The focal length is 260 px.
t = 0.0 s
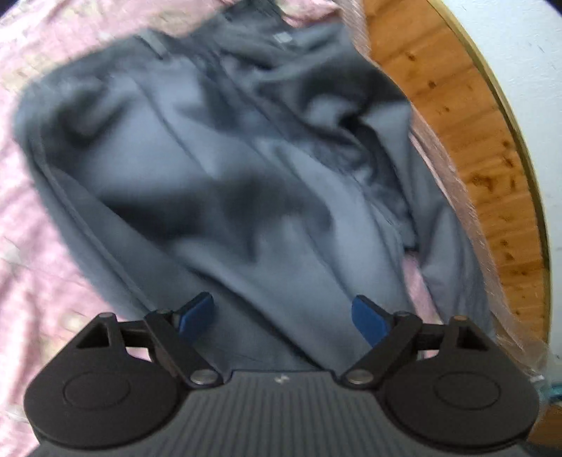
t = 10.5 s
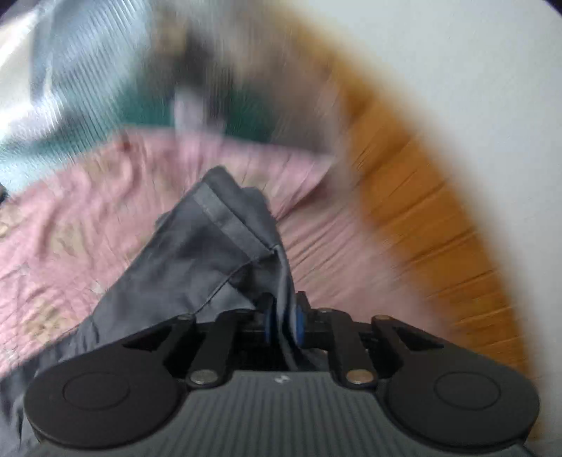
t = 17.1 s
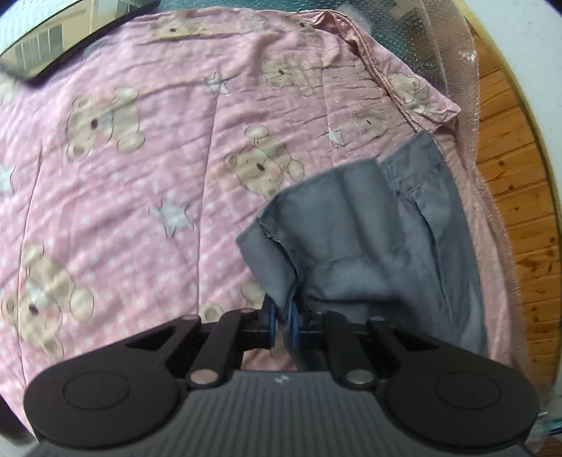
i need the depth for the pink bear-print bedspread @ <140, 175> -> 13.9 cm.
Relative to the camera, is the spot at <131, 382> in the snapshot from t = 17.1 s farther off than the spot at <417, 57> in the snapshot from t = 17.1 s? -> No.
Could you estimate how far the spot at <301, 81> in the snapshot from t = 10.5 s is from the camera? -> 34.1 cm.
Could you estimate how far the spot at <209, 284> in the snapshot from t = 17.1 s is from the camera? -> 15.2 cm.
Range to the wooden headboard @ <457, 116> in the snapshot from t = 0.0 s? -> 38.7 cm.
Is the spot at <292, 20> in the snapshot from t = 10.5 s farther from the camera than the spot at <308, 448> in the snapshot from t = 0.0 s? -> Yes.
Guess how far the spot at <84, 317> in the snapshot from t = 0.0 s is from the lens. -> 15.5 cm.
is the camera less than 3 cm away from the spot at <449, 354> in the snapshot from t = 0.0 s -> No.
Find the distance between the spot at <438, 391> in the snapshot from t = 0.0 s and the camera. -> 5.0 cm.
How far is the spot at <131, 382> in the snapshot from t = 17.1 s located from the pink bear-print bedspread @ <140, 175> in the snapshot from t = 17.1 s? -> 12.5 cm.
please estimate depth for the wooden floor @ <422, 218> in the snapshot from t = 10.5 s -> 37.8 cm.
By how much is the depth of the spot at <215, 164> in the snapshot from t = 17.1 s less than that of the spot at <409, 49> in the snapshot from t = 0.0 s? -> 19.1 cm.
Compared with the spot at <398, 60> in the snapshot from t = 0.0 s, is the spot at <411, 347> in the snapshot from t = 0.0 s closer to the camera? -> Yes.
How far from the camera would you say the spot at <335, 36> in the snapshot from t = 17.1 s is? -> 28.4 cm.
